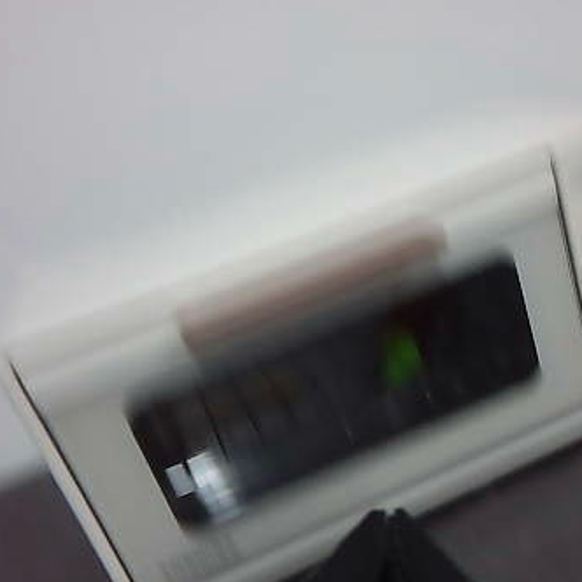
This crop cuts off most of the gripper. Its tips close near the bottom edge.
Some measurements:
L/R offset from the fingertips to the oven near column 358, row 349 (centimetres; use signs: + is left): +1.6
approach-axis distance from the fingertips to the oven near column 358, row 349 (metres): 0.297
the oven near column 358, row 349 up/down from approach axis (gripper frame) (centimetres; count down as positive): +6.4
